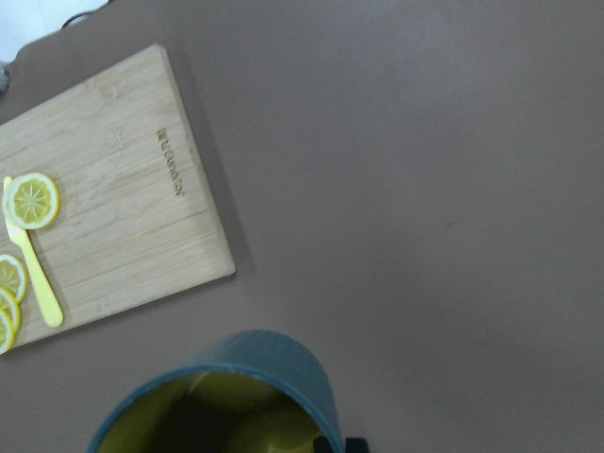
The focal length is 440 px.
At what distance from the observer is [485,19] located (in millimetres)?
359

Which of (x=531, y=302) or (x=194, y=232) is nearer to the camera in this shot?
(x=531, y=302)

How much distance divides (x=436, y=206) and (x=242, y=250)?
0.599ft

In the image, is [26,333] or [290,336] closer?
[290,336]

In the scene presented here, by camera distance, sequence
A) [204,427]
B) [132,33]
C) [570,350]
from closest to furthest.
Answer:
[204,427] → [570,350] → [132,33]

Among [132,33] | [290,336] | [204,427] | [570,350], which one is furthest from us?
[132,33]

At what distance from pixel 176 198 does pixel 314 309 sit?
0.554 ft

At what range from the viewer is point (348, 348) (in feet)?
1.28

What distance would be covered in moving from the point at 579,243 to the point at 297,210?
0.23m

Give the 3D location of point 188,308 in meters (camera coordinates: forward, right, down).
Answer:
(0.434, -0.114, 0.083)

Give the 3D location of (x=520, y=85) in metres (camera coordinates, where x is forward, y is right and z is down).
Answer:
(0.352, 0.175, -0.113)

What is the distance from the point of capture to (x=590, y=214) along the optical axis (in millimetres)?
337

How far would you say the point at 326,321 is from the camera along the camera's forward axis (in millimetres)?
395

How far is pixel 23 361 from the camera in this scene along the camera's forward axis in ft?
1.62

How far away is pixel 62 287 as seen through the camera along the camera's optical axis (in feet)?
1.50

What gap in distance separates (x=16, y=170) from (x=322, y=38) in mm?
356

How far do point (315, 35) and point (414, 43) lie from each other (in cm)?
9.0

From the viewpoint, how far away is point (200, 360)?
0.577 feet

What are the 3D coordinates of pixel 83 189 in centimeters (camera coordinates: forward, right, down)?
(45.0, -22.6, -3.7)

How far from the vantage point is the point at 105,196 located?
0.44m

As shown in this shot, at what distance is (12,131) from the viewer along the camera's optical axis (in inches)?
18.75

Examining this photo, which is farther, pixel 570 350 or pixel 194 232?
pixel 194 232
